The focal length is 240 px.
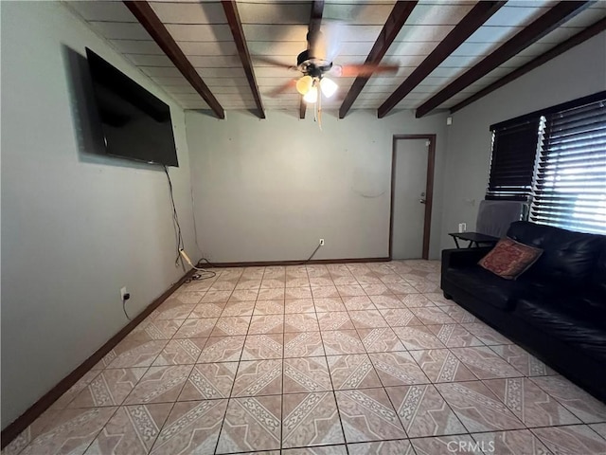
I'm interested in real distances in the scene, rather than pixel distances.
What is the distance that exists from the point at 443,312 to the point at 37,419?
120 inches

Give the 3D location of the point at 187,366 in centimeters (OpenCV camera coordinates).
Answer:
(-82, 99, 167)

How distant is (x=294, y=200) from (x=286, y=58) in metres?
1.96

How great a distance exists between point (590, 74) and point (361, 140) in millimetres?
2273

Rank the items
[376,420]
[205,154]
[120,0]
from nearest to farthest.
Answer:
[376,420], [120,0], [205,154]

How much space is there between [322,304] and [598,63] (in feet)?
9.99

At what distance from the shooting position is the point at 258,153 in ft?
11.8

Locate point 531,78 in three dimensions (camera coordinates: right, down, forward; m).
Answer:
(2.28, -1.49, 2.35)

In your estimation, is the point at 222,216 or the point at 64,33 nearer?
the point at 64,33

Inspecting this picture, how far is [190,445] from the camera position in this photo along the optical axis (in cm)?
115

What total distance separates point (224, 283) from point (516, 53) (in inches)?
151

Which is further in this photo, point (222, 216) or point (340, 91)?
point (222, 216)

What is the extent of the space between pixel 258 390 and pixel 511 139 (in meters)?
3.52

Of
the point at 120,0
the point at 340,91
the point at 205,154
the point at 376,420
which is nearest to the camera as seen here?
the point at 376,420

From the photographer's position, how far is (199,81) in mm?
2498

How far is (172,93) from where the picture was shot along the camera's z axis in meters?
2.91

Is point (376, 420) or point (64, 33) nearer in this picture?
point (376, 420)

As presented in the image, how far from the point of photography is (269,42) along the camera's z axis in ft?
6.19

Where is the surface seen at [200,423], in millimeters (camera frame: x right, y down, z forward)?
(-551, 1048, 1261)

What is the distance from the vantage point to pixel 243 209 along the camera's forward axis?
3715mm

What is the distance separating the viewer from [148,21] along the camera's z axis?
1590 mm

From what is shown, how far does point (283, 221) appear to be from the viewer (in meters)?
3.79

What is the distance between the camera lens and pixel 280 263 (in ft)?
12.8
